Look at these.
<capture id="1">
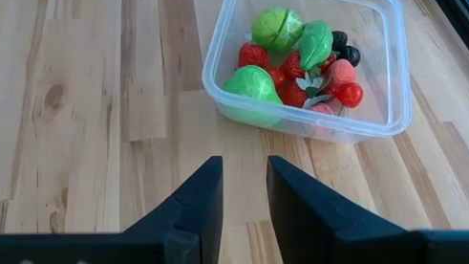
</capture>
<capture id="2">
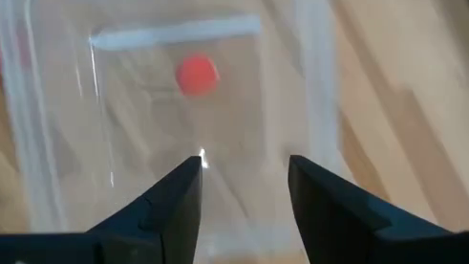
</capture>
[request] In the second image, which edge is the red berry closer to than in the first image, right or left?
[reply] left
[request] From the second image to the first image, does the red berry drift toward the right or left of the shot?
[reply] right
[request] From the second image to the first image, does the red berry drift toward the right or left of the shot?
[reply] right
